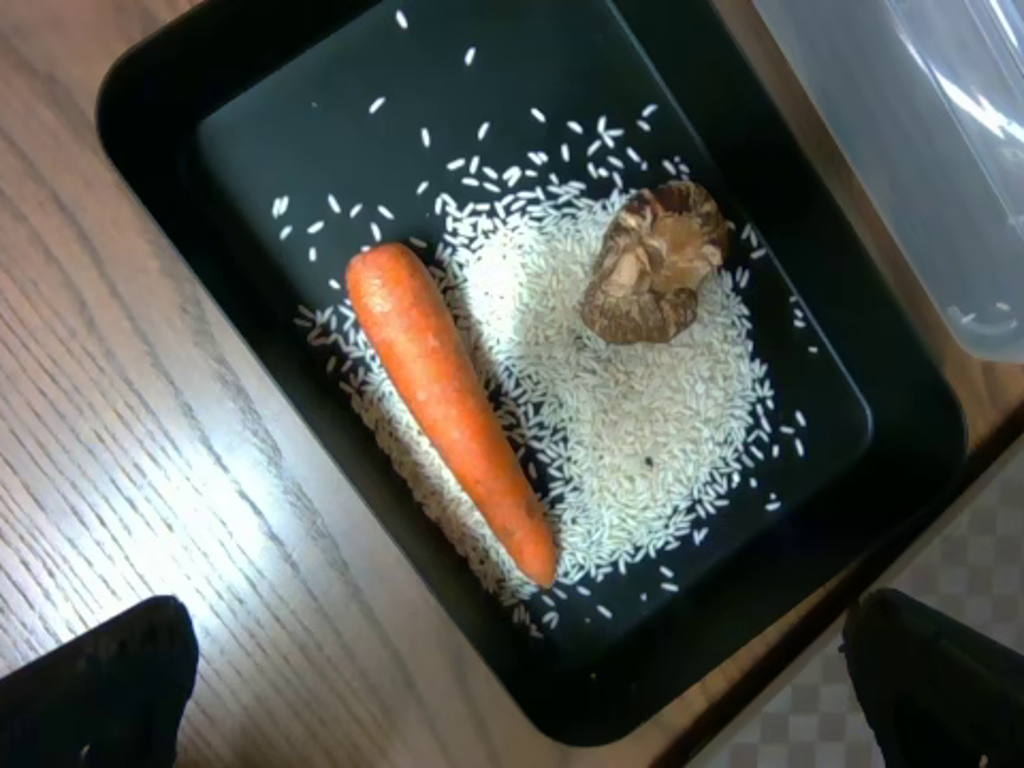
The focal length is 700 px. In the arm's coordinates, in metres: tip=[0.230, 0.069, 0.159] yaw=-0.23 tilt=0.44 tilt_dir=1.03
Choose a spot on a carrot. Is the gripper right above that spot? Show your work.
Carrot: at (393, 291)
Going straight down, the gripper lands at: (460, 464)
Offset right in the picture ≈ -0.022 m
Offset up in the picture ≈ 0.059 m
Picture right, in the arm's axes = (cos(yaw), sin(yaw)) = (cos(-0.23), sin(-0.23)) = (0.974, -0.228)
Picture up, in the arm's axes = (-sin(yaw), cos(yaw)) = (0.228, 0.974)
Move = offset right × picture right + offset up × picture up = -0.022 × (0.974, -0.228) + 0.059 × (0.228, 0.974) = (-0.008, 0.062) m
Goal = tip + move = (0.230, 0.069) + (-0.008, 0.062) = (0.222, 0.131) m
Length of the move = √((-0.008)² + 0.062²) = 0.063 m
Lined up (within 0.02 m)? 0.063 ≥ 0.02, so no
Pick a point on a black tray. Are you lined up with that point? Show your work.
Black tray: at (235, 124)
Going straight down, the gripper lands at: (460, 464)
Offset right in the picture ≈ -0.079 m
Offset up in the picture ≈ 0.120 m
Picture right, in the arm's axes = (cos(yaw), sin(yaw)) = (cos(-0.23), sin(-0.23)) = (0.974, -0.228)
Picture up, in the arm's axes = (-sin(yaw), cos(yaw)) = (0.228, 0.974)
Move = offset right × picture right + offset up × picture up = -0.079 × (0.974, -0.228) + 0.120 × (0.228, 0.974) = (-0.050, 0.135) m
Goal = tip + move = (0.230, 0.069) + (-0.050, 0.135) = (0.180, 0.204) m
Length of the move = √((-0.050)² + 0.135²) = 0.144 m
Lined up (within 0.02 m)? 0.144 ≥ 0.02, so no
